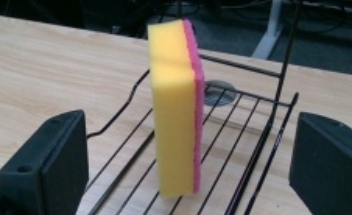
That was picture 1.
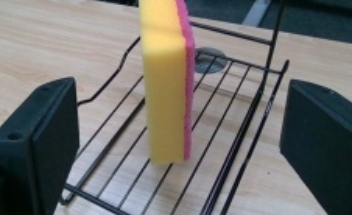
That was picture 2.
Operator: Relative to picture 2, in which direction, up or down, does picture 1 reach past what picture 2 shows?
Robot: Up
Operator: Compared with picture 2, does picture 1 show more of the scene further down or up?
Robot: Up
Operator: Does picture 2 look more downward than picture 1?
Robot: Yes
